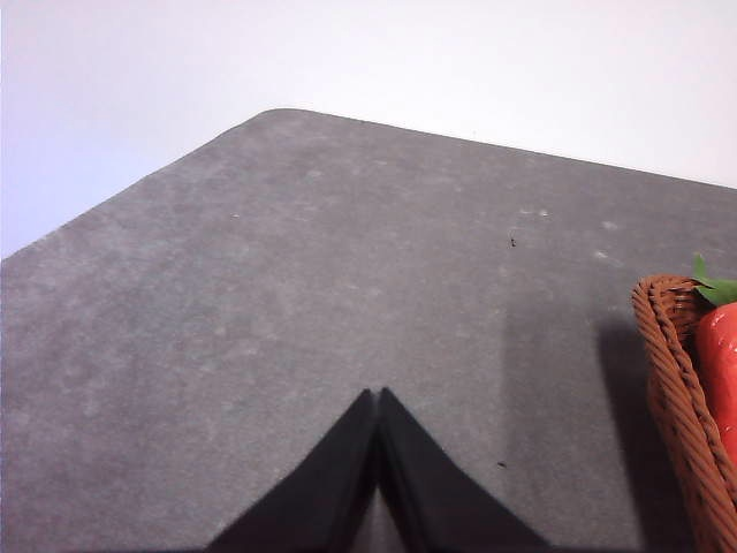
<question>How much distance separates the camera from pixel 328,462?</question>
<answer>About 91 millimetres.</answer>
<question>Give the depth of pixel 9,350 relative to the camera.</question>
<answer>Approximately 292 millimetres.</answer>
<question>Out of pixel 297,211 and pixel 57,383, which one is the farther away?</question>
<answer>My answer is pixel 297,211.</answer>
